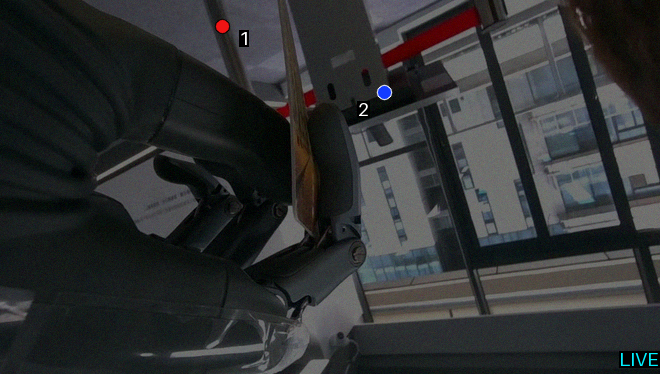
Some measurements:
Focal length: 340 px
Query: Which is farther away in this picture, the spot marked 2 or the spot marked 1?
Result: spot marked 1
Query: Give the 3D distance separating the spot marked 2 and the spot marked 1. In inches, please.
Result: 31.7
